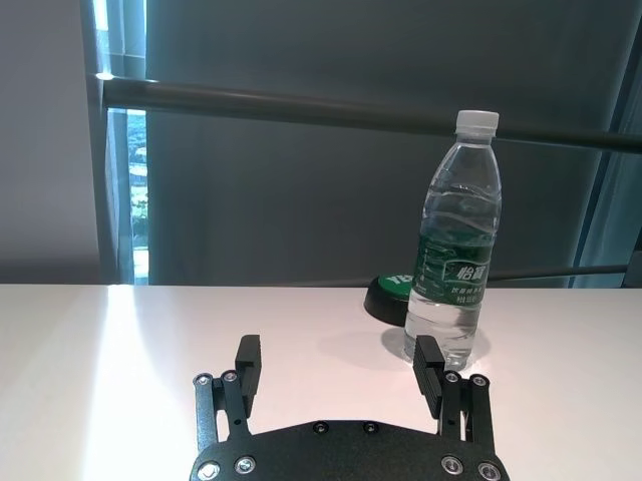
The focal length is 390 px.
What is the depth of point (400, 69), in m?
0.97
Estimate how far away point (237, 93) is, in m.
0.63
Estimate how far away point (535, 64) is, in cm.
108.4
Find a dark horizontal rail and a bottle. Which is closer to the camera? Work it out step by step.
Dark horizontal rail: at (121, 92), depth ≈ 57.2 cm
Bottle: at (462, 207), depth ≈ 30.2 cm
Comparison: 30.2 < 57.2
Closer: bottle
